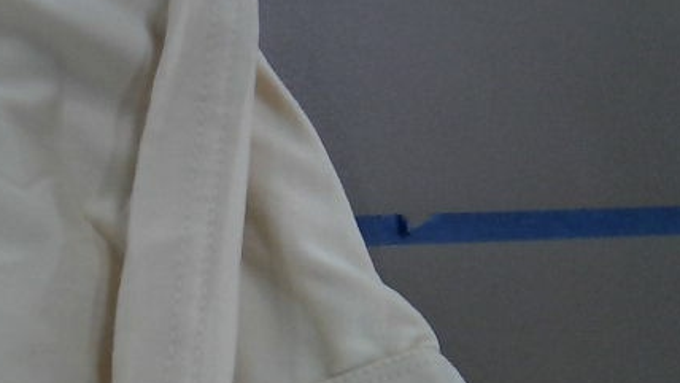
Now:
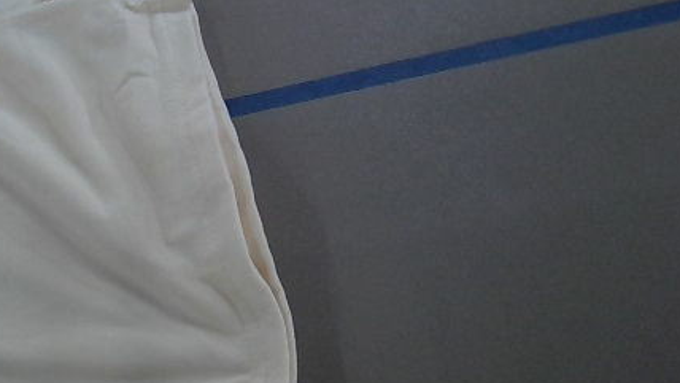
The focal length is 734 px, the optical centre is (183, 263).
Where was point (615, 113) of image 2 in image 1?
out of view
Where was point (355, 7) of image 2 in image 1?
[608, 117]
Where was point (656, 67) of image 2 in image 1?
out of view
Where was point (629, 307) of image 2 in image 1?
out of view
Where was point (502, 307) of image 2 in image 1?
out of view
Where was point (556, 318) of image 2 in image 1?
out of view
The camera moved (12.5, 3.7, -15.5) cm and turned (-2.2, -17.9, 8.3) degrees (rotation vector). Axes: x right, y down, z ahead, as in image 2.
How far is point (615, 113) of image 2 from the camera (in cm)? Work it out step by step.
Same point in image 1: out of view, so can't triangulate
Depth by eye ≈ 30.6 cm
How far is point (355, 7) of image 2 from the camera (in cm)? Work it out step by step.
Same point in image 1: (608, 117)
Lens distortion: small
Without the rotation = (608, 117) rotated by (2.2, 17.9, -8.3) degrees = (965, -57)
Parallax in x = 965 - 355 = 610 px
Pixels from centre = 965 - 183 = 782 px
Depth = (focal length × move right - pixels from centre × move ahead) / parallax = (734 × 12.5 - 782 × (-15.5)) / 610 = (9175 - (-12121)) / 610 = 21296 / 610 = 34.9 cm
